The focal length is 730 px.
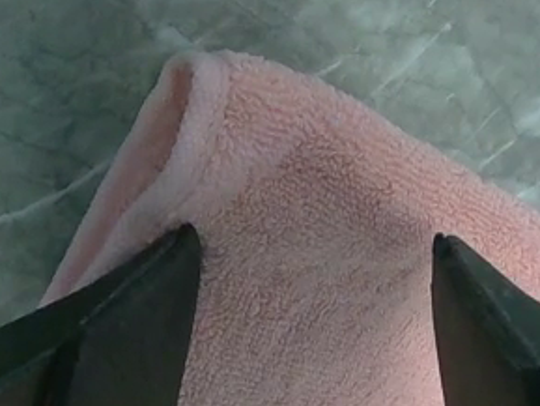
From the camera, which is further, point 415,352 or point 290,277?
point 415,352

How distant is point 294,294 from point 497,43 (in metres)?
0.076

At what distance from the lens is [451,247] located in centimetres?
13.3

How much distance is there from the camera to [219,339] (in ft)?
0.546

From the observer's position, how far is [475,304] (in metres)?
0.105

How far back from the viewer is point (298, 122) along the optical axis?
0.152 meters

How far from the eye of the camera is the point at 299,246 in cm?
16.5

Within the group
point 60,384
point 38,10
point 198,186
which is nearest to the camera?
point 60,384

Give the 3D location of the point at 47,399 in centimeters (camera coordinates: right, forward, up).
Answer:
(-2.4, 8.3, -2.1)

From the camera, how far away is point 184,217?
15.2 centimetres

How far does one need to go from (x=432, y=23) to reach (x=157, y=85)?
6.3 cm

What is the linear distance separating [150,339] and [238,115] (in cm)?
4.8

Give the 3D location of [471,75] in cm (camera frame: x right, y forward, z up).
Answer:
(4.8, 16.9, 3.0)

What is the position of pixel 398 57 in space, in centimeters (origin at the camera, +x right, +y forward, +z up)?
(2.9, 15.9, 3.2)

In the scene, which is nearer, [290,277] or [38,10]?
[38,10]

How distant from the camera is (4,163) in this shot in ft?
0.452

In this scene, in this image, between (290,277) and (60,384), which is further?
(290,277)

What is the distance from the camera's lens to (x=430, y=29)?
0.524ft

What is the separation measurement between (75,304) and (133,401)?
18mm

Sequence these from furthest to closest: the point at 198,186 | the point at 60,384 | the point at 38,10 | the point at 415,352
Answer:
the point at 415,352
the point at 198,186
the point at 38,10
the point at 60,384

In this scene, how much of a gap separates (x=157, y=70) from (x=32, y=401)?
0.077 m

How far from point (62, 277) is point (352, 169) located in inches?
2.51

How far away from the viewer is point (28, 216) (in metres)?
0.143
